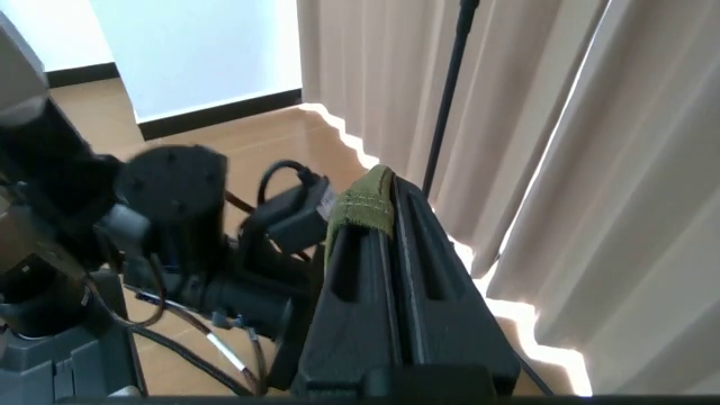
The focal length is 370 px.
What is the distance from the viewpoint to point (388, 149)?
4.275 feet

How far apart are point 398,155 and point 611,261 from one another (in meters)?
0.72

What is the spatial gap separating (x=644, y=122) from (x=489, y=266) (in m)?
0.59

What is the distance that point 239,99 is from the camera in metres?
1.83

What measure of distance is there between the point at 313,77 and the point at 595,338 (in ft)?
4.53

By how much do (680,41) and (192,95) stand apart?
1.73 metres

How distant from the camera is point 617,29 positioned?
0.62 m

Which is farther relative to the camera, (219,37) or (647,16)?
(219,37)

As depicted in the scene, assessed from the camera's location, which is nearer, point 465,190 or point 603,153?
point 603,153

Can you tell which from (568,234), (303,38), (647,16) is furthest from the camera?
(303,38)

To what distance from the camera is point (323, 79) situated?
5.074ft

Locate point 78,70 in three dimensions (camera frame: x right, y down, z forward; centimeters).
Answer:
(-159.9, -78.2, 207.7)

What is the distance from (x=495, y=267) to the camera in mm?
1082

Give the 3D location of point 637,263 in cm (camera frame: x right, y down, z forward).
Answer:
(55.4, 11.4, 71.5)

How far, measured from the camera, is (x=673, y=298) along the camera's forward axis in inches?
27.45

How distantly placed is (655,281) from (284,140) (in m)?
1.41

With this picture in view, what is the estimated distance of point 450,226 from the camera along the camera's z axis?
3.838 ft

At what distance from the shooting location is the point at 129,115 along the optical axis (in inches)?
72.74

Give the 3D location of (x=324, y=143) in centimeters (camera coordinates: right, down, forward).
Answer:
(-14.5, -28.1, 165.8)

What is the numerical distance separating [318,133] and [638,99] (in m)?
1.29

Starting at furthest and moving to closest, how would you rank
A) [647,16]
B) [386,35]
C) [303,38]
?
1. [303,38]
2. [386,35]
3. [647,16]

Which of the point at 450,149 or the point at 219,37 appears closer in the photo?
the point at 450,149

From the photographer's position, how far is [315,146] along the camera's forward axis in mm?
1637
